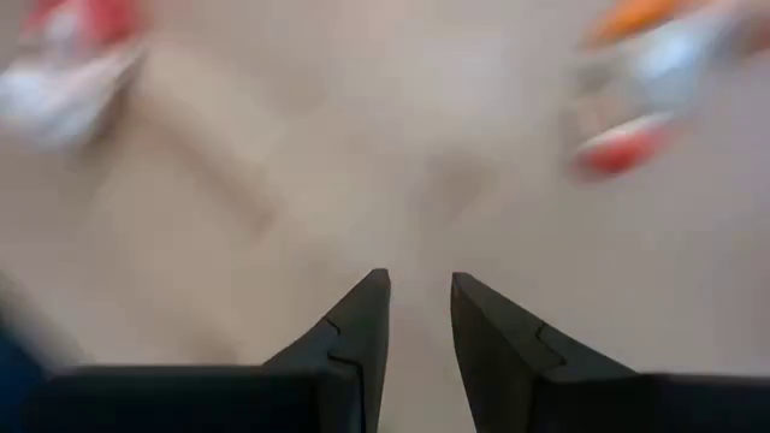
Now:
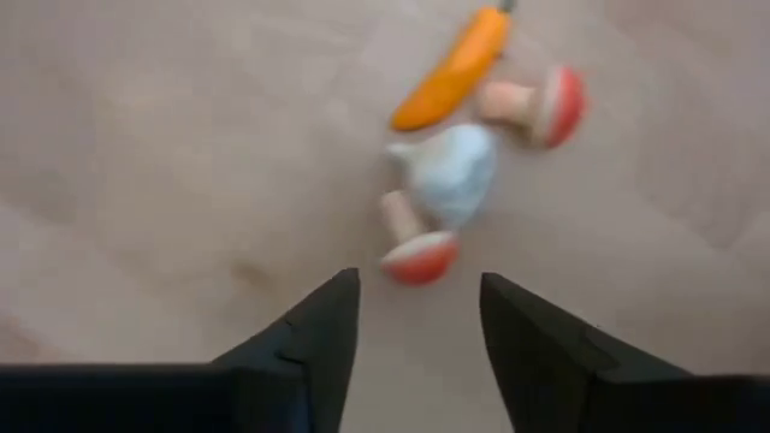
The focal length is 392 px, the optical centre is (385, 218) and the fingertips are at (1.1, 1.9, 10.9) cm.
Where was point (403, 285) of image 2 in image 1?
[594, 175]
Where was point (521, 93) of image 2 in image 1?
out of view
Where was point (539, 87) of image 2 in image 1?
out of view
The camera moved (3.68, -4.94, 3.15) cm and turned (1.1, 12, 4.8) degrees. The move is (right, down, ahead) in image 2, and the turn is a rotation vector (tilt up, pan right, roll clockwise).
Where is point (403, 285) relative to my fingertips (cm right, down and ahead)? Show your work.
In image 1: (594, 175)
Lens distortion: small
Without the rotation = (594, 175) rotated by (-1.1, -12, -4.8) degrees = (494, 173)
Parallax in y = 173 − 285 = -112 px
Pixels from centre = 173 − 218 = -45 px
Depth = (focal length × move down − pixels from centre × move ahead) / parallax = (392 × (-4.94) − (-45) × 3.15) / (-112) = (-1936.48 − (-141.75)) / (-112) = -1794.73 / (-112) = 16.0 cm
Right of the camera = (x − centre x) × depth / focal length = (403 − 385) × 16.0 / 392 = 0.7 cm
Down from the camera = (y − centre y) × depth / focal length = (285 − 218) × 16.0 / 392 = 2.7 cm
Offset = (right, down, depth) − fingertips = (0.7, 2.7, 16.0) − (1.1, 1.9, 10.9) = (-0.4, 0.8, 5.1) cm
If I closed now, would that point be between the fingertips? no
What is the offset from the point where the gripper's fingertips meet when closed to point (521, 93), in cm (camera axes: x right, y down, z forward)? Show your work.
In image 1: out of view, so can't triangulate
Depth ≈ 13.8 cm
Right of the camera = (x − centre x) × depth / focal length = (521 − 385) × 13.8 / 392 = 4.8 cm
Down from the camera = (y − centre y) × depth / focal length = (93 − 218) × 13.8 / 392 = -4.4 cm
Offset = (right, down, depth) − fingertips = (4.8, -4.4, 13.8) − (1.1, 1.9, 10.9) = (3.7, -6.3, 2.9) cm
If I closed now, would that point be between the fingertips? no
